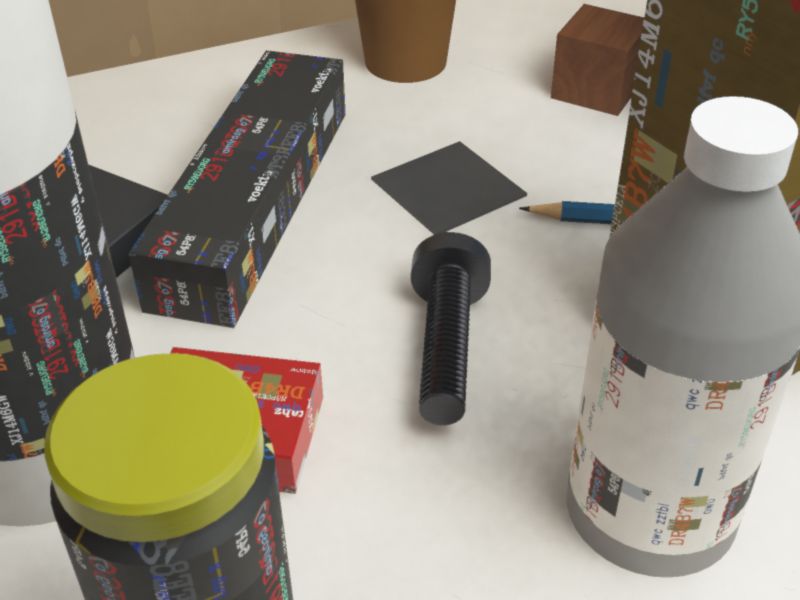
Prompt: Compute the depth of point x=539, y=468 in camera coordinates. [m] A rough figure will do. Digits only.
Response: 0.45

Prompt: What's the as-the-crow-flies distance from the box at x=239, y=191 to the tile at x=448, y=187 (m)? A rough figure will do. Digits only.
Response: 0.12

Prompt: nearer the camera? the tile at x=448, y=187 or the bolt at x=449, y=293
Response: bolt

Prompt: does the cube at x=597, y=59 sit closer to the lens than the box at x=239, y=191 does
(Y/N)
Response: N

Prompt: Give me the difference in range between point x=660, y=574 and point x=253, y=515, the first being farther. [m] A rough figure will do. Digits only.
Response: 0.12

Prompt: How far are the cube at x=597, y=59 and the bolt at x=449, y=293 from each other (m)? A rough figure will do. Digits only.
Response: 0.22

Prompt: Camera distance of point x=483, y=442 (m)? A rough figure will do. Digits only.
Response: 0.46

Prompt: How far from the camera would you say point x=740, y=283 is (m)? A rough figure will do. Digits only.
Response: 0.32

